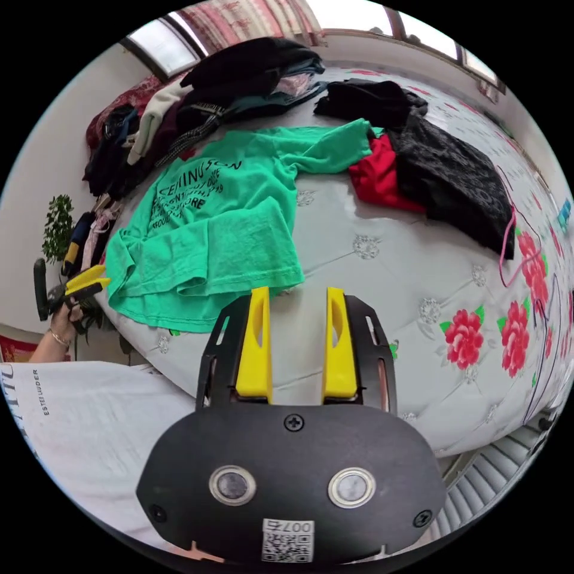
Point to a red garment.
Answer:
379,176
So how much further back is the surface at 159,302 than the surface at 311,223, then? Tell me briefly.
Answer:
The range offset of the surface at 159,302 beyond the surface at 311,223 is 35 mm.
